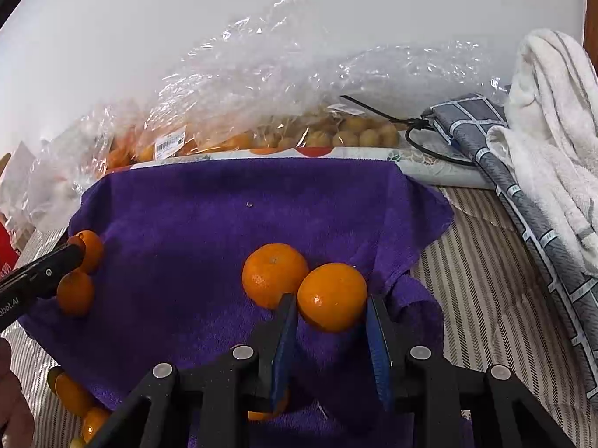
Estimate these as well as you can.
Q: To get to the grey checked cloth @ <533, 214>, does the orange @ <332, 296> need to travel up or down in the frame?
A: up
Q: To get to the orange @ <332, 296> in this view, which way must the grey checked cloth @ <533, 214> slide, left or right?
A: left
Q: Can you tell me if the orange @ <332, 296> is narrow enough for a gripper that opens to 1.5 centimetres?
A: nope
